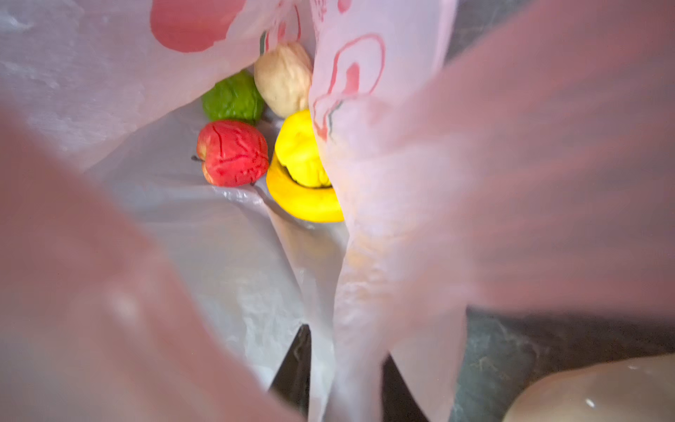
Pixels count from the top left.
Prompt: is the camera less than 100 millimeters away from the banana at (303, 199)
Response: no

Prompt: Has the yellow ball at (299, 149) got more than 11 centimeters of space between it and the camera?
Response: yes

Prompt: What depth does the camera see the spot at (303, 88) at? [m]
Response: 0.207 meters

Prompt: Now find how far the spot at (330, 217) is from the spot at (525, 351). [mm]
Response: 175 millimeters

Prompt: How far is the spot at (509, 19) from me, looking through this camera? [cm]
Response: 25.2 centimeters

